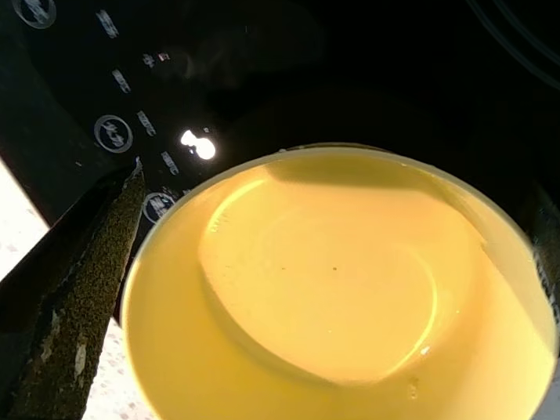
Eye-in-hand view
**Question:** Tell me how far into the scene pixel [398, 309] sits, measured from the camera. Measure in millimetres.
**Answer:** Roughly 196 mm.

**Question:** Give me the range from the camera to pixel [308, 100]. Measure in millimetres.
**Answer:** The camera is 177 mm from pixel [308, 100].

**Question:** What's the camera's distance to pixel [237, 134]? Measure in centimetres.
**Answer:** Maybe 18 cm.

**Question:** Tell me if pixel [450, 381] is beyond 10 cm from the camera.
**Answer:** yes

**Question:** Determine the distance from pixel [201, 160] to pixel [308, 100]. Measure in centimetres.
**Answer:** Roughly 4 cm.

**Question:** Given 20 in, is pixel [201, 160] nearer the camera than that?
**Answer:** yes

